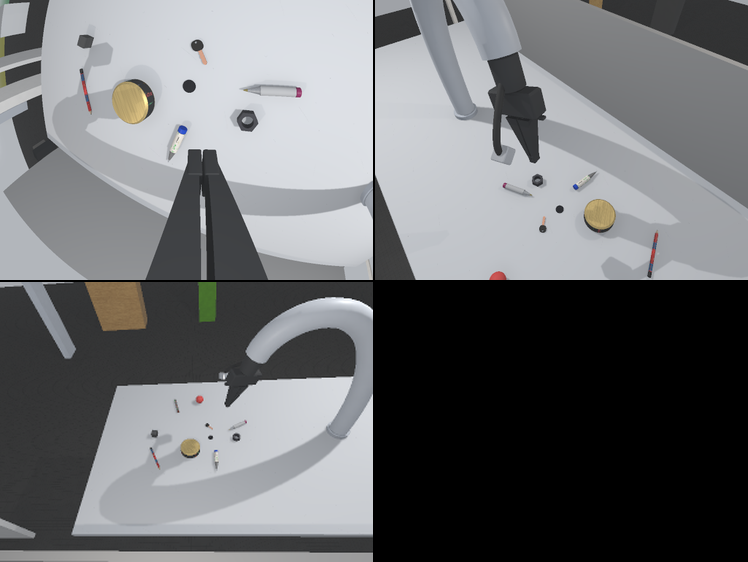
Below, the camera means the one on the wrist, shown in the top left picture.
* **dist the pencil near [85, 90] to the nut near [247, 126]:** 37.5 cm
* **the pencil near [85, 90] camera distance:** 34.1 cm
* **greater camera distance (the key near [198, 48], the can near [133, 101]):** the can
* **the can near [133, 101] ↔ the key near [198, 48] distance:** 14.7 cm
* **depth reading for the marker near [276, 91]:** 22.0 cm
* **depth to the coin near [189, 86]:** 27.4 cm
